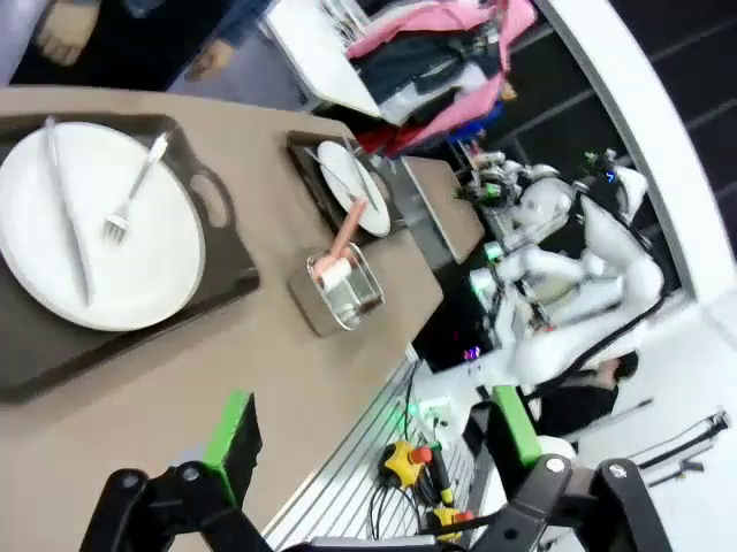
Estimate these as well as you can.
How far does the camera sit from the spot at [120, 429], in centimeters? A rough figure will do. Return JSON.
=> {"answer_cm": 32}
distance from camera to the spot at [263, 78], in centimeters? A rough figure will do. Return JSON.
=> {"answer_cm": 255}
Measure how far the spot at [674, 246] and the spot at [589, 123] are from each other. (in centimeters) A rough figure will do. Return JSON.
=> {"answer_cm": 141}
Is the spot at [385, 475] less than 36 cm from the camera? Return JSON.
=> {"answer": false}
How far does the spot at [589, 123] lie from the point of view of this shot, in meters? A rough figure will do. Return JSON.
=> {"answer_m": 3.27}
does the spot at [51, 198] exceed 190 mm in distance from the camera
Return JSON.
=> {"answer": true}
